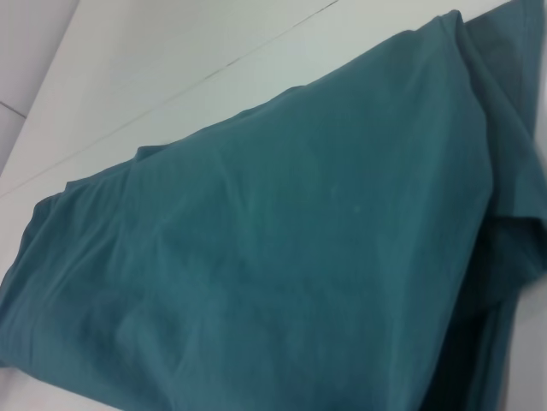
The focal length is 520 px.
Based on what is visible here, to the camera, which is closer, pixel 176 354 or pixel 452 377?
pixel 452 377

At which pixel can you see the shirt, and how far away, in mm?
(282, 247), 306 mm

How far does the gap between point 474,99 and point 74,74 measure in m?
0.766

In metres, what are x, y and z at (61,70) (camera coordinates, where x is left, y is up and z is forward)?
(0.394, 0.250, 0.949)

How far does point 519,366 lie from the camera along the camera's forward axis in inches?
8.03

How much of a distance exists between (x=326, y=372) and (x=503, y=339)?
0.081 metres

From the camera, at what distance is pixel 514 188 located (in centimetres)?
22.9

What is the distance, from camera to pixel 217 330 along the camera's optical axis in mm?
308

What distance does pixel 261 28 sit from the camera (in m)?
0.494

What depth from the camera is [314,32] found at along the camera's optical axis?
42.5 cm

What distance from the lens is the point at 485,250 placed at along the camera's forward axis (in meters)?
0.226

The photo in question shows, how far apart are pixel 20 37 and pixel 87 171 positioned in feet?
1.797

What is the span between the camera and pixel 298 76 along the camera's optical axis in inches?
16.16

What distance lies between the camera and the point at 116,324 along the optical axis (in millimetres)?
387

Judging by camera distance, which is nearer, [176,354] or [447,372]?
[447,372]

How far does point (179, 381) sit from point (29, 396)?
22.1 cm

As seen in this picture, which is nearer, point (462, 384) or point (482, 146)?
point (462, 384)

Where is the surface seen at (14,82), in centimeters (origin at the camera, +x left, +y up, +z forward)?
(49.8, 23.7, 98.6)
